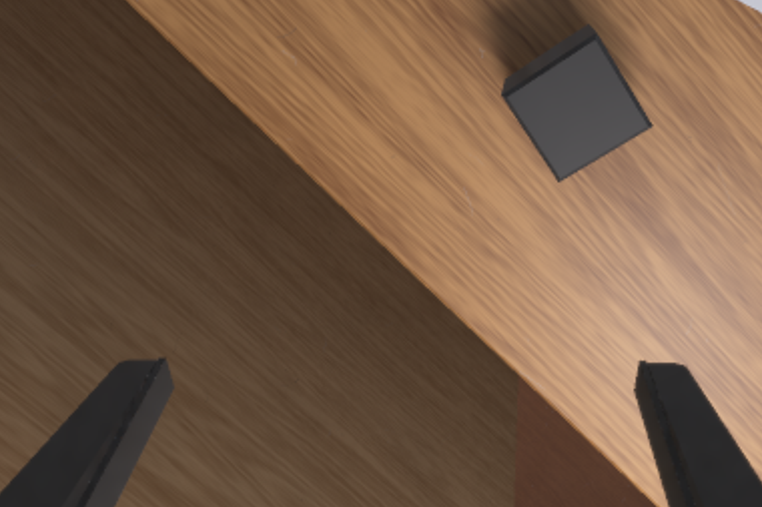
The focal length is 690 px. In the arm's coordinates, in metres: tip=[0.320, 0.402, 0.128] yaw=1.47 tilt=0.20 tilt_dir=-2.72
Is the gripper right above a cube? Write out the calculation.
Cube: pixel (574, 103)
Going straight down, the gripper lands at: (468, 164)
Offset right in the image ≈ 0.032 m
Offset up in the image ≈ 0.027 m
Image right, in the arm's axes = (cos(yaw), sin(yaw)) = (cos(1.47), sin(1.47)) = (0.101, 0.995)
Image up, in the arm's axes = (-sin(yaw), cos(yaw)) = (-0.995, 0.101)
Move = offset right × image right + offset up × image up = 0.032 × (0.101, 0.995) + 0.027 × (-0.995, 0.101) = (-0.024, 0.035) m
New position = tip + move = (0.320, 0.402) + (-0.024, 0.035) = (0.296, 0.437) m
Length of the move = √((-0.024)² + 0.035²) = 0.042 m
Lined up (within 0.02 m)? 0.042 ≥ 0.02, so no
